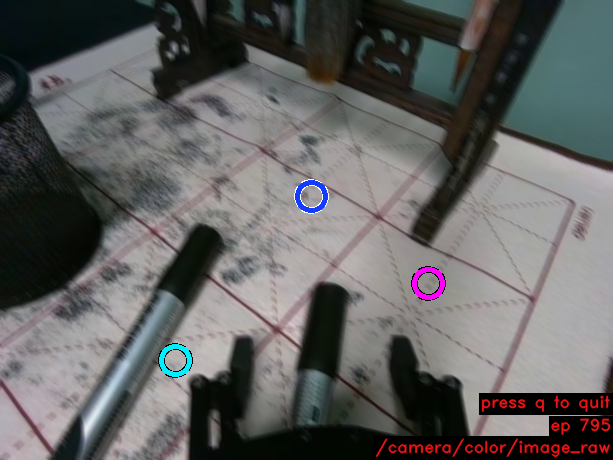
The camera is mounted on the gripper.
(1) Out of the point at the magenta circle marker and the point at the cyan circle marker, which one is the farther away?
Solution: point at the magenta circle marker
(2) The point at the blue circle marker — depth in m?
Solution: 0.255
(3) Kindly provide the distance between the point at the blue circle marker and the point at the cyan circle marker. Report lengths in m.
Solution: 0.131
